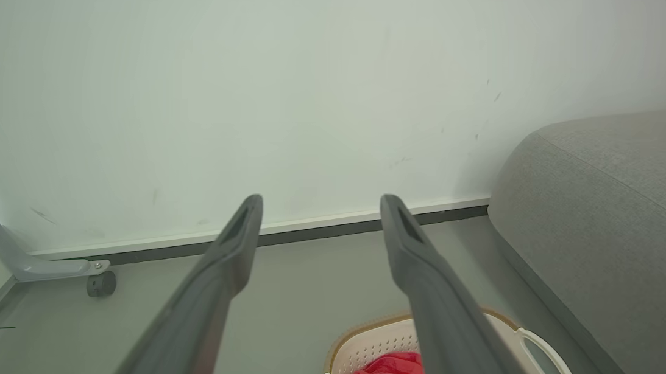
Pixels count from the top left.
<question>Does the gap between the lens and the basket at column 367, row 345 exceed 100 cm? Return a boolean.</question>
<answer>False</answer>
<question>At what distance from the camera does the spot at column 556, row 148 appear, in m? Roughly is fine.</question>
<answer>0.52 m</answer>
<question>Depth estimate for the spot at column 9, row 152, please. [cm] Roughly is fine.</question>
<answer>53 cm</answer>
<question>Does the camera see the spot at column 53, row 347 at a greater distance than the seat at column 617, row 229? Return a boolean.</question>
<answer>True</answer>
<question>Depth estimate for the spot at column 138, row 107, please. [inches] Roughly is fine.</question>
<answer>22 in</answer>
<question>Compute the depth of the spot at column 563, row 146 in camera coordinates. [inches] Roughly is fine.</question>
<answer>20 in</answer>
